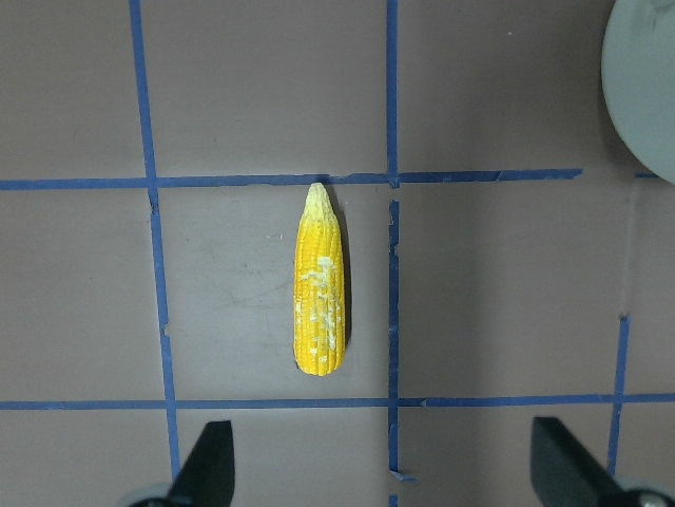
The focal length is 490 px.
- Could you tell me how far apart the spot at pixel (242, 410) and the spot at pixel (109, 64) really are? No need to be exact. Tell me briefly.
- Approximately 15 inches.
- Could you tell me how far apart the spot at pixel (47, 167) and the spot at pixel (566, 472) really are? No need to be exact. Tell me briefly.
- Approximately 20 inches.
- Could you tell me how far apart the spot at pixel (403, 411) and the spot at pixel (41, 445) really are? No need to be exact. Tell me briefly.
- Approximately 16 inches.
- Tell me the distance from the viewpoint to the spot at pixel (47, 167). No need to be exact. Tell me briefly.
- Its depth is about 19 inches.
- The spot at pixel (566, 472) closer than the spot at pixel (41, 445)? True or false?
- True.
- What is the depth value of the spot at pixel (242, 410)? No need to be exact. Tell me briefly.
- That's 21 inches.
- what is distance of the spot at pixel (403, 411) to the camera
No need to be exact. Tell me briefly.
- It's about 21 inches away.
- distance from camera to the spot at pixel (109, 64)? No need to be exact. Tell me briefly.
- 18 inches from the camera.
